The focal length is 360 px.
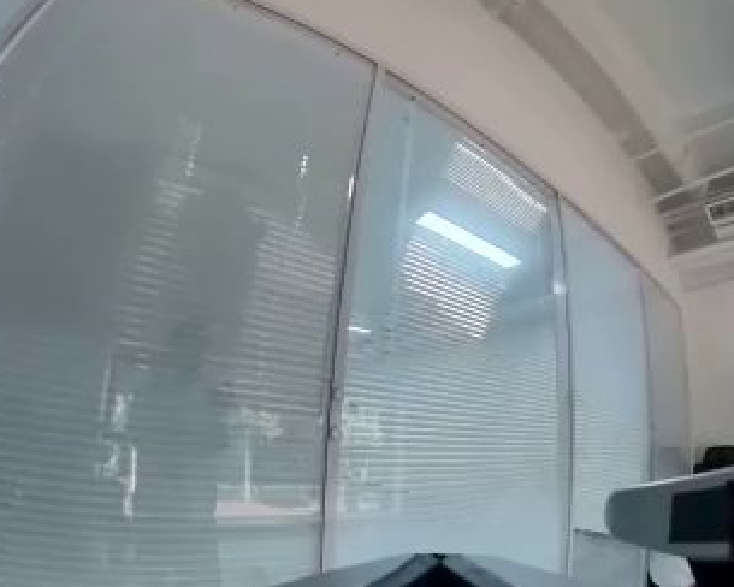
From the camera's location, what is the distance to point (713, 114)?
7.224 feet

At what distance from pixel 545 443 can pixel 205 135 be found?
1654 millimetres

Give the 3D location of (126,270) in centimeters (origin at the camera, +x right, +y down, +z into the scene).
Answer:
(-55.6, -7.0, 80.3)

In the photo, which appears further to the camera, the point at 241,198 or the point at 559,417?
the point at 559,417

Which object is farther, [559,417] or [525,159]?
[525,159]

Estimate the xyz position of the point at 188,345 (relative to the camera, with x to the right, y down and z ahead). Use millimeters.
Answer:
(-419, 108, 827)

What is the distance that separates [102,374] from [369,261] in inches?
30.21

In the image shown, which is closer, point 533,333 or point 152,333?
point 152,333

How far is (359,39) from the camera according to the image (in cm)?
139.0

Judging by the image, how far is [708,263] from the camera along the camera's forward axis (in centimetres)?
277.6

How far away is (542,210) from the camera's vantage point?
176.1 centimetres

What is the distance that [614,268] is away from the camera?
2120 millimetres

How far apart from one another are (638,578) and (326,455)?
98.60 inches

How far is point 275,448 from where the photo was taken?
84.4cm

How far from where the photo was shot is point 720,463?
2.175 meters

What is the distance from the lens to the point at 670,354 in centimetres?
246.0

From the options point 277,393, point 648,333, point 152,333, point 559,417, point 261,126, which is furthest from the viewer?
point 648,333

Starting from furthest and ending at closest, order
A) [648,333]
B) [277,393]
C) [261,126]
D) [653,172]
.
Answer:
[653,172], [648,333], [261,126], [277,393]

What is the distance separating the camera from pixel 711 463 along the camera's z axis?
2.239m

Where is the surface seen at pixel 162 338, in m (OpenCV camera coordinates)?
(-0.472, 0.087, 0.803)

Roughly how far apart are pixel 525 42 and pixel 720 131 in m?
1.955

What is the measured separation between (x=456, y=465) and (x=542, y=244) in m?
1.179

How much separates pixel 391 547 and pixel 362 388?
485 millimetres
